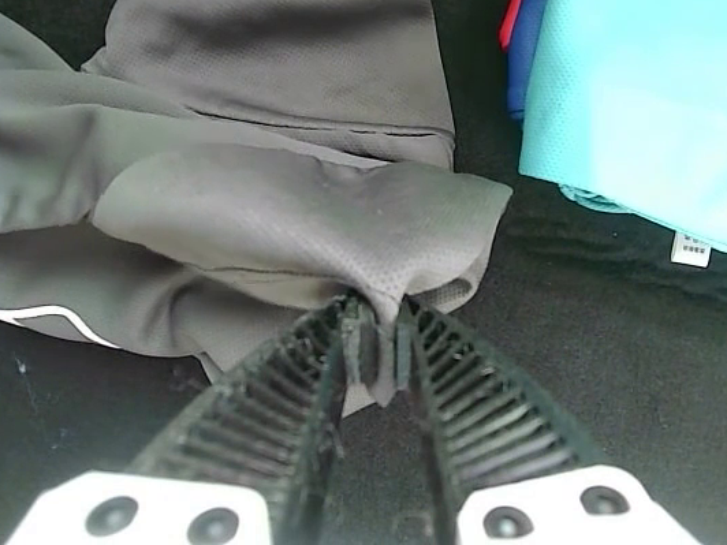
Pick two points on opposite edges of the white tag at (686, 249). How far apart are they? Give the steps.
Physical size ~ 1.4 cm
Opposite edges: (672, 246), (709, 254)
Size in pixels = sqrt((709 - 672)**2 + (254 - 246)**2) = 38 px
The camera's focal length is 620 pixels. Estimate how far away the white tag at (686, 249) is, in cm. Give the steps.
Depth = focal length * physical size / size in pixels = 620 * 1.4 / 38 = 22.8 cm
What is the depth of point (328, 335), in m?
0.117
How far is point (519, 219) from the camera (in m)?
0.248
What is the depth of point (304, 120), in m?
0.230
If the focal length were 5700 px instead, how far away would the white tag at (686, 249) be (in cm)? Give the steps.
Depth = focal length * physical size / size in pixels = 5700 * 1.4 / 38 = 210.0 cm
